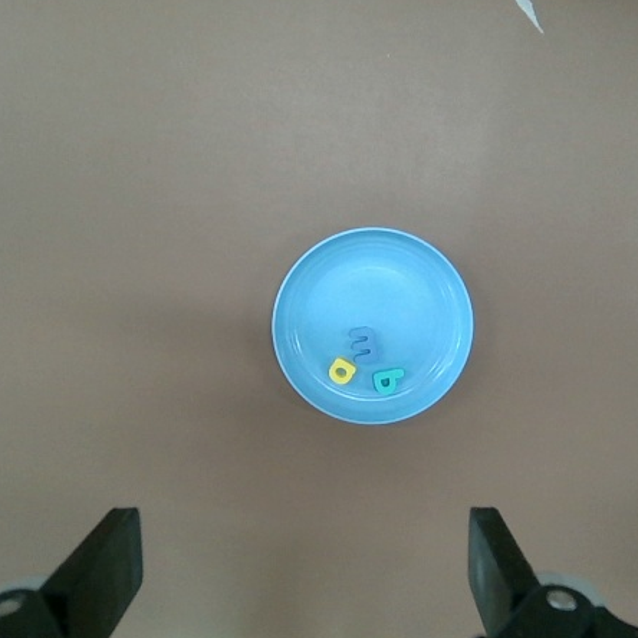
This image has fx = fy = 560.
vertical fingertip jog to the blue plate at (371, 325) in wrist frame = 1.1 centimetres up
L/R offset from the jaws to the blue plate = 3.9 centimetres right
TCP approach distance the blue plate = 40.5 centimetres
